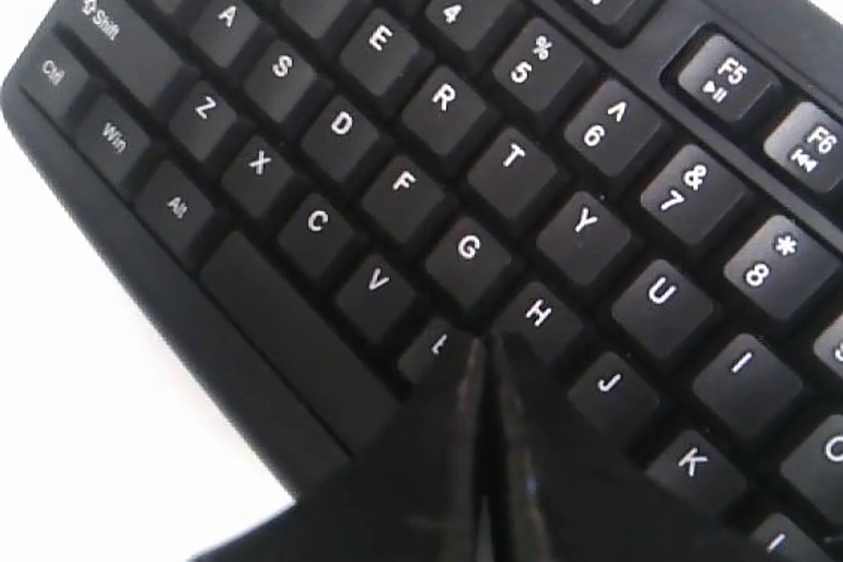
1. Relative move from jaws to the keyboard @ [451, 101]?
(A) left: 1 cm, down: 4 cm, forward: 5 cm
(B) left: 1 cm, up: 4 cm, forward: 5 cm
B
